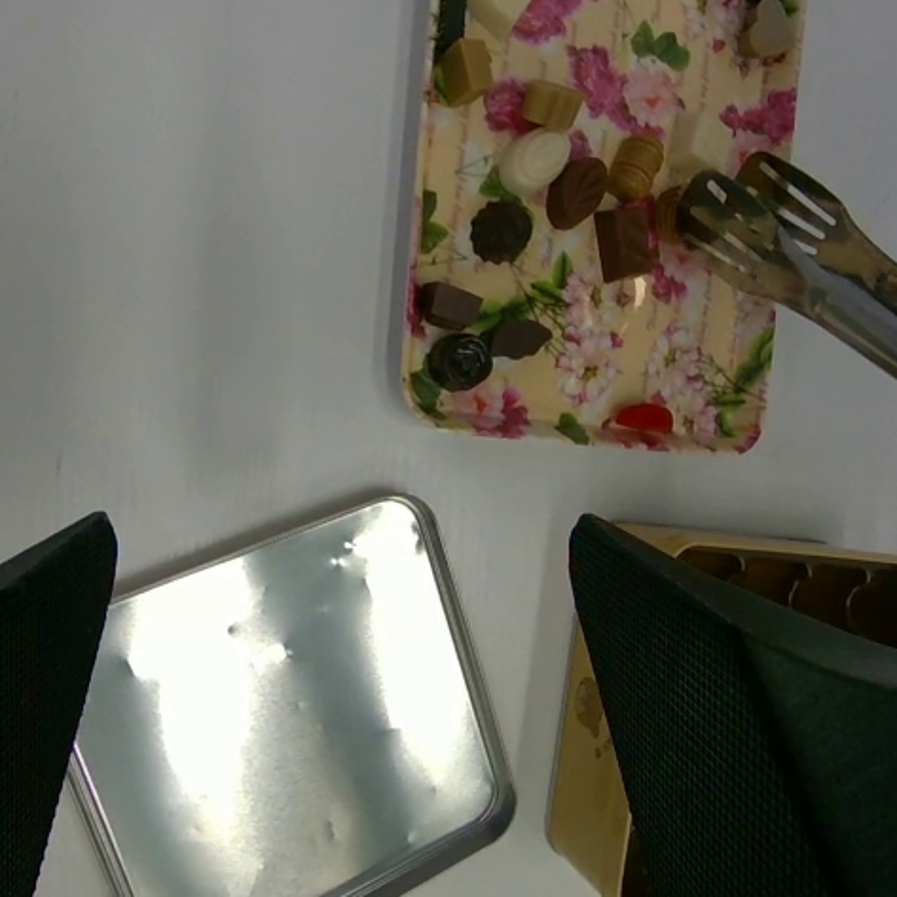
Operator: Report the longest visible dimension of the chocolate. Give it in cm. Just the number.
Robot: 3.7
